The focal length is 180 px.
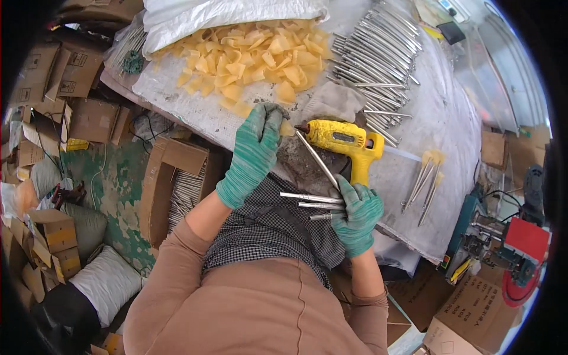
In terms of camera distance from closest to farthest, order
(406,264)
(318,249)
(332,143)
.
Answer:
(332,143) → (318,249) → (406,264)

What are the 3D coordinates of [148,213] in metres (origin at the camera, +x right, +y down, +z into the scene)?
(-0.522, 0.118, 0.595)

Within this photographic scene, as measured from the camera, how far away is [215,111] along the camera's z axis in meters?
0.322

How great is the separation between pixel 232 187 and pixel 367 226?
20.8cm

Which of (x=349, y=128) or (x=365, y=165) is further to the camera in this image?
(x=365, y=165)

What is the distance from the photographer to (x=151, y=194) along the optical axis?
0.582 m

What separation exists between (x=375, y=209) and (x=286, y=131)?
17.6cm

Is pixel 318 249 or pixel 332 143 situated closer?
pixel 332 143

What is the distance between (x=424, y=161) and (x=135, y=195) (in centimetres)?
138.5

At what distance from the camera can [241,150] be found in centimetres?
23.4

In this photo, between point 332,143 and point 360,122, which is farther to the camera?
point 360,122

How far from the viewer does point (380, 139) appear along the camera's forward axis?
29.9 cm

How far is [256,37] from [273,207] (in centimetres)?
37.3

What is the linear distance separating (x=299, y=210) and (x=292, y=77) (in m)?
0.294

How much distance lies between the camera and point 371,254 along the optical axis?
0.288 meters

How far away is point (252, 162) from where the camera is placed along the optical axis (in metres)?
0.231

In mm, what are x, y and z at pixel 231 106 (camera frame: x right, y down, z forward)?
(-89, -150, 321)

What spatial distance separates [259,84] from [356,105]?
0.618 ft

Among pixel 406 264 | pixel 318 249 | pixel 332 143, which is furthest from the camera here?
pixel 406 264

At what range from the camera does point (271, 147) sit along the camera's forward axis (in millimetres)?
234

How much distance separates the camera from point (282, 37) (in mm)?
263

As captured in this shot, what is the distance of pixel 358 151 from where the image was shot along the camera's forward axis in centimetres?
28.8

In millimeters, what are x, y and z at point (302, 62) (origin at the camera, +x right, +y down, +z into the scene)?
(47, -234, 294)
